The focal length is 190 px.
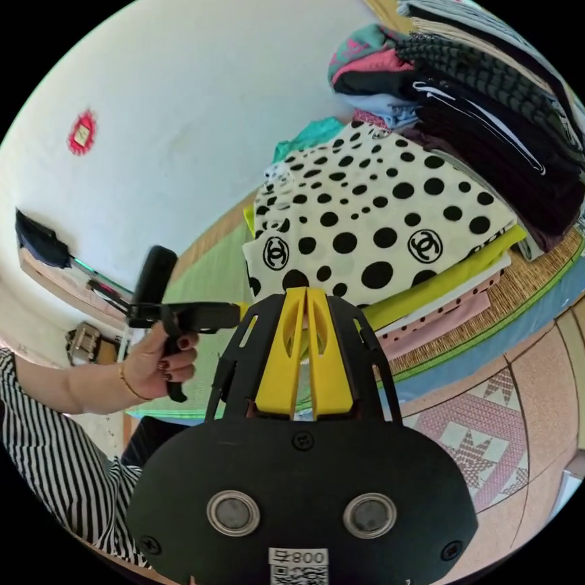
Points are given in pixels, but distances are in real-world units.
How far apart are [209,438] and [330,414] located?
4.1cm

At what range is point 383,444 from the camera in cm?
4.0

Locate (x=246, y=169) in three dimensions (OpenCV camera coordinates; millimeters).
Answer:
(-323, -829, 1111)

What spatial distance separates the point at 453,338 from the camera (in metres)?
0.261

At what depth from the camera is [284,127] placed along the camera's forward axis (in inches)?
35.87

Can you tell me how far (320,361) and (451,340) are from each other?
335mm

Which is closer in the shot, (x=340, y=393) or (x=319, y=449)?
(x=319, y=449)

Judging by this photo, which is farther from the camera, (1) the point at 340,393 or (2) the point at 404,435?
(1) the point at 340,393

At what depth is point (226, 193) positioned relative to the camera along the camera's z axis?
4.011 feet

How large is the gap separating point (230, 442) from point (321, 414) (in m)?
0.032

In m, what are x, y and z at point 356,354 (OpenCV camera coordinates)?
(0.027, 0.027, 0.076)

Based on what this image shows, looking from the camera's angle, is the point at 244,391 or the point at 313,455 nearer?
the point at 313,455

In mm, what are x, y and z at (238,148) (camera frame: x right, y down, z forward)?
(-359, -911, 979)

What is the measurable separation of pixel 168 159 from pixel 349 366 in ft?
4.852

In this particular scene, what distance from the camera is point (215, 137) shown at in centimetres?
88.2

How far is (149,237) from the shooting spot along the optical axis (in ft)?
4.170

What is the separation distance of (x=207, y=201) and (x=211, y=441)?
151.5 centimetres

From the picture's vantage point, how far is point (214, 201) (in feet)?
4.087

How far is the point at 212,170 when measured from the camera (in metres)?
1.056

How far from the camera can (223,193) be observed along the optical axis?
121.9cm
